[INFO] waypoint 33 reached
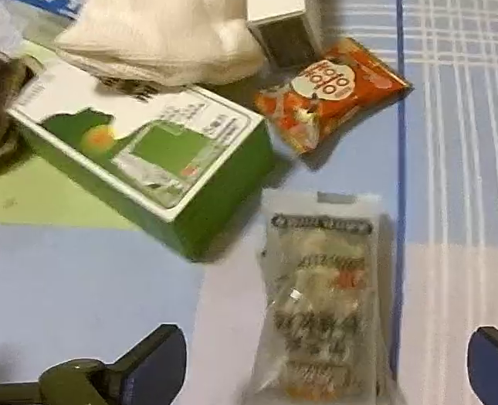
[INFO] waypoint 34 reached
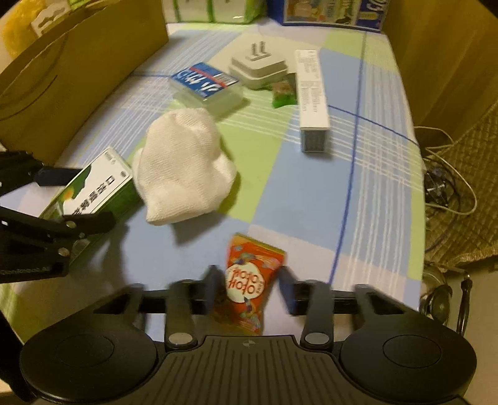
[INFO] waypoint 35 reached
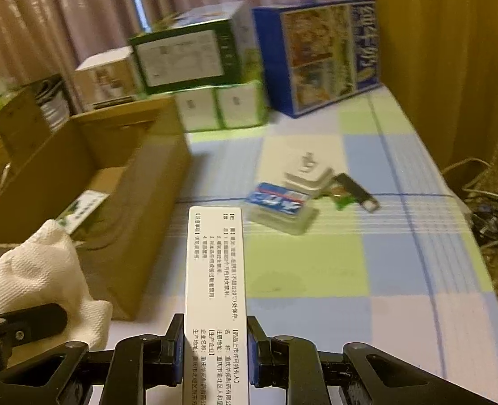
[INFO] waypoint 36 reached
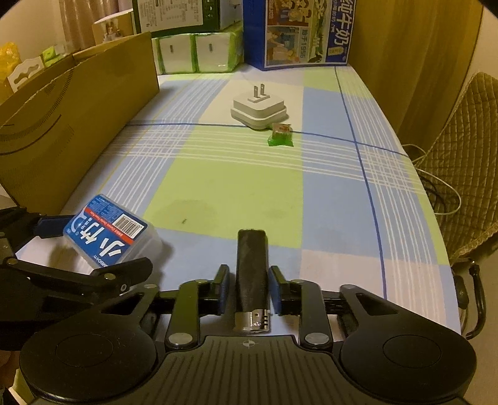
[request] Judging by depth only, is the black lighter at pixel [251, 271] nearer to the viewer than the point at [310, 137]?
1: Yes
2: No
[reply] 1
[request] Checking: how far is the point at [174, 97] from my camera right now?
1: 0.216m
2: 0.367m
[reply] 2
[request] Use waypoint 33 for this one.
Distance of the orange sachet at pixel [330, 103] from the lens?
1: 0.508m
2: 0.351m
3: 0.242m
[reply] 3
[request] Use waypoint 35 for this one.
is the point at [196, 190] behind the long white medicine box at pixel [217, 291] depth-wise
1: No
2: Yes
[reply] 2
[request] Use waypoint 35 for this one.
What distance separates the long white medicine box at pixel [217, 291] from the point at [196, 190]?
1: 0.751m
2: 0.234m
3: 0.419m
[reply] 3
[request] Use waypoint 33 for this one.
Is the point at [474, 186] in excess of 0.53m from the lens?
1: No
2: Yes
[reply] 1
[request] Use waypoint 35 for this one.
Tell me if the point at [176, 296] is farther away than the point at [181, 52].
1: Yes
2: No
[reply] 2
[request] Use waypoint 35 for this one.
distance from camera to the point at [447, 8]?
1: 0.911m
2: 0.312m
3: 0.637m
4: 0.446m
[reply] 3
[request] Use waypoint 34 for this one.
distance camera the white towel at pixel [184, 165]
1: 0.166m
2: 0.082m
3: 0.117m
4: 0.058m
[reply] 1
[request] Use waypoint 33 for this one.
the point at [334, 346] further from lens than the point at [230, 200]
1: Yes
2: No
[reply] 2
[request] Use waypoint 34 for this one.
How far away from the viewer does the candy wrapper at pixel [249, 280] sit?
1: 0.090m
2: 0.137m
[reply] 2
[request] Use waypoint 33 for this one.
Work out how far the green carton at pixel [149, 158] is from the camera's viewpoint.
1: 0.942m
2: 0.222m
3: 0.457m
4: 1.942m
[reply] 2
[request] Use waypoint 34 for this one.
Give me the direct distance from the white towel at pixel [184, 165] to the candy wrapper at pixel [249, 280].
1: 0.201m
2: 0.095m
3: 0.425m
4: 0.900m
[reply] 2
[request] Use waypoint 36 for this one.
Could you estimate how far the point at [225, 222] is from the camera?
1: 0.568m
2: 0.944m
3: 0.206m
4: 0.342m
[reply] 3
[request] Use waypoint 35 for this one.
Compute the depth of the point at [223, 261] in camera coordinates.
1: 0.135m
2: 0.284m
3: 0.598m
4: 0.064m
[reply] 1
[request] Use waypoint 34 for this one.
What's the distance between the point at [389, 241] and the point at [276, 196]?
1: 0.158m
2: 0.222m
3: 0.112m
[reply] 3
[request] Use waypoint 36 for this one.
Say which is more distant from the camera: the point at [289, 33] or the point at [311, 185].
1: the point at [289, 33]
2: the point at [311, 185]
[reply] 1
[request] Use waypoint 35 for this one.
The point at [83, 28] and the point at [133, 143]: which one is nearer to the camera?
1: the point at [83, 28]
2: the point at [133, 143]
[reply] 2
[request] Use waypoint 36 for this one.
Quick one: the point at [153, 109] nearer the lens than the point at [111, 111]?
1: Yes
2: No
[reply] 2
